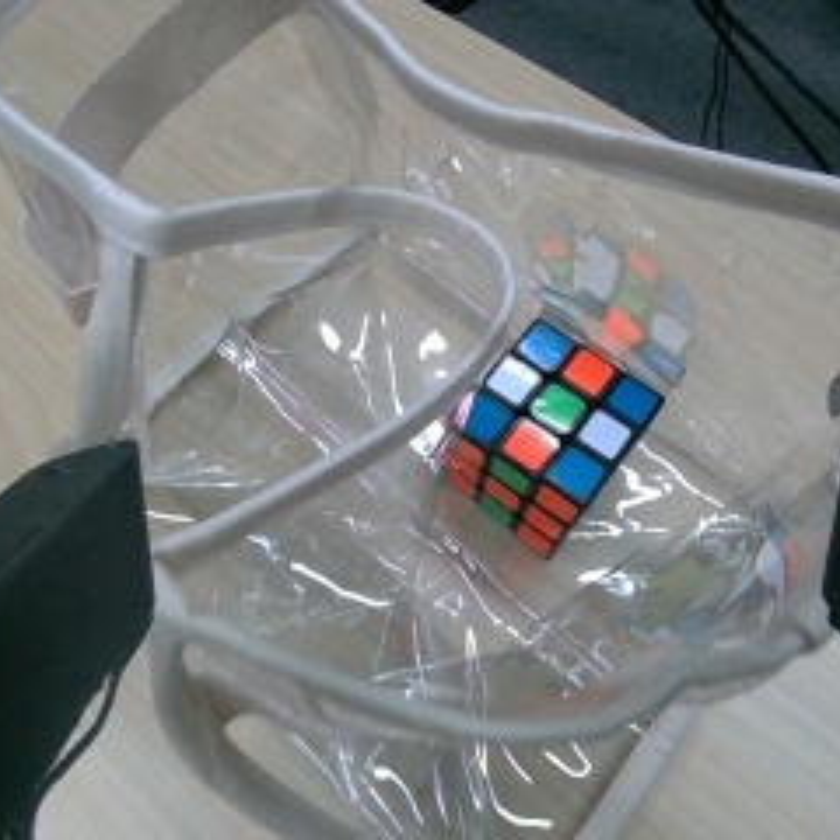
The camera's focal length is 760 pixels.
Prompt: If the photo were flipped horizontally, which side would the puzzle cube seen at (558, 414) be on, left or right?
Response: left

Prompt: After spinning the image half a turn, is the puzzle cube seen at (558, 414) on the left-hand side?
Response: yes

